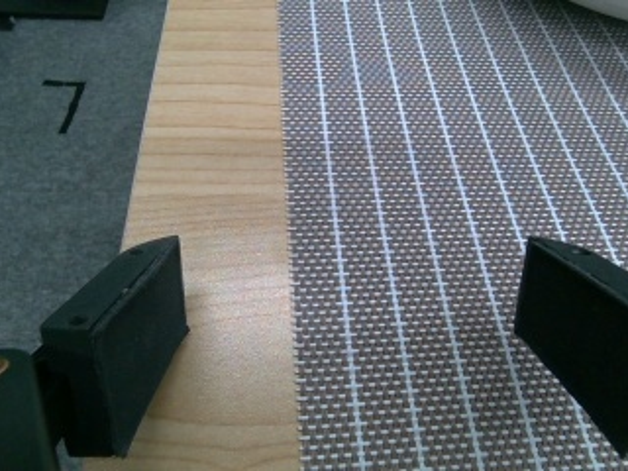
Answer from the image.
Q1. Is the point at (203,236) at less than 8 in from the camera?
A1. Yep.

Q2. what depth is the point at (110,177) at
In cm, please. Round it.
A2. Roughly 89 cm.

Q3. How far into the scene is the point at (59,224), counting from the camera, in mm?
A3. Roughly 830 mm.

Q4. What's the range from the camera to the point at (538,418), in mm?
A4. Roughly 95 mm.

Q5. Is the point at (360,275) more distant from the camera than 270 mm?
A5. Nope.

